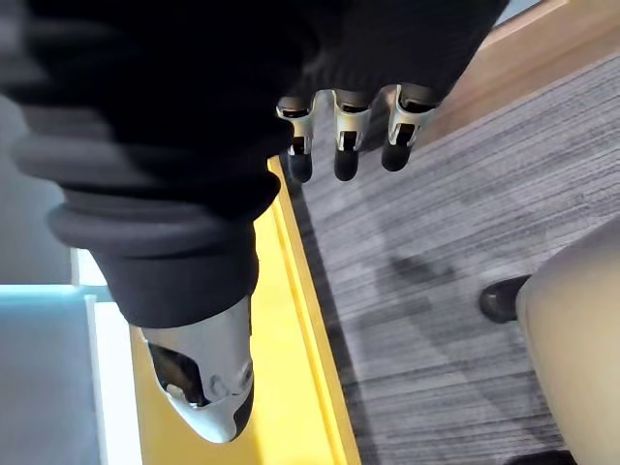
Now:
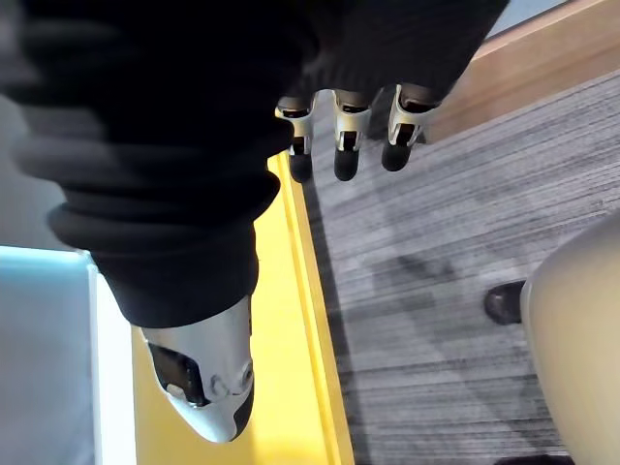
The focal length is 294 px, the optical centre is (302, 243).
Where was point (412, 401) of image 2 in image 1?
[418, 407]
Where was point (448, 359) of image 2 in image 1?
[450, 362]
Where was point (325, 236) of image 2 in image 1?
[318, 249]
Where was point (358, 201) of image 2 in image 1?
[348, 212]
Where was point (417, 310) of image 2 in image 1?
[414, 315]
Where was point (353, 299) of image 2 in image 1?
[351, 309]
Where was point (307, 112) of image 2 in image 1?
on the gripper
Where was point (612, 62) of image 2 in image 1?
[581, 59]
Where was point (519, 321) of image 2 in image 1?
[515, 318]
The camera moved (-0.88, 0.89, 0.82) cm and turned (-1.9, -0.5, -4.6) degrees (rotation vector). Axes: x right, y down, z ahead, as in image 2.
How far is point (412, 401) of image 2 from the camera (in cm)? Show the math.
Same point in image 1: (418, 407)
Lens distortion: small
Corrected for the turn = (418, 407) rotated by (1.9, 0.5, 4.6) degrees = (406, 404)
Disparity in x = 406 - 412 = -6 px, too small to triangulate
Depth ≈ 56.9 cm
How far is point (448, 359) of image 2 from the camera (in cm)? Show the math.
Same point in image 1: (450, 362)
Lens distortion: small
Corrected for the turn = (450, 362) rotated by (1.9, 0.5, 4.6) degrees = (442, 363)
Disparity in x = 442 - 448 = -6 px, too small to triangulate
Depth ≈ 55.2 cm
